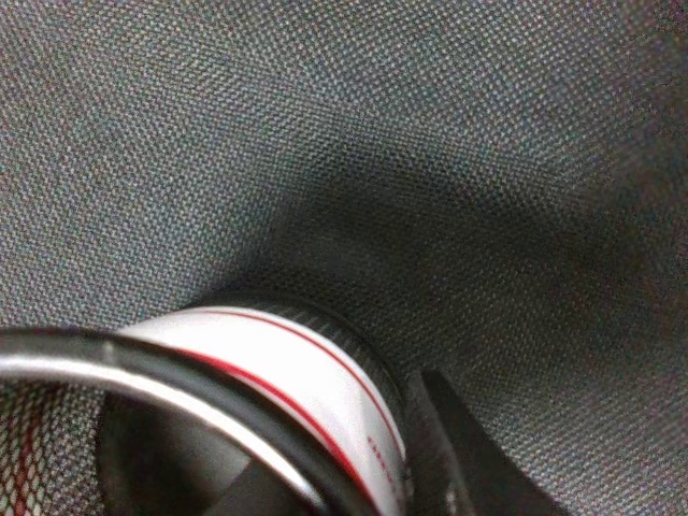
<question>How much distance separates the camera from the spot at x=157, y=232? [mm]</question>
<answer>Approximately 176 mm.</answer>
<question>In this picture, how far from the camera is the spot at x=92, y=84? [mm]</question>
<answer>Approximately 177 mm.</answer>
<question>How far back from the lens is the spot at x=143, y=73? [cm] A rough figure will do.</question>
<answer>Approximately 18 cm.</answer>
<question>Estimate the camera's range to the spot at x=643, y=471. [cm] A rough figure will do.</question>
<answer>Approximately 17 cm.</answer>
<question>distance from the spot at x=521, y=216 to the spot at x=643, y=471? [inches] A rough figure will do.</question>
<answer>Approximately 3 in.</answer>
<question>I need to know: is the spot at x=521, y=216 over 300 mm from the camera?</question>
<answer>Nope.</answer>
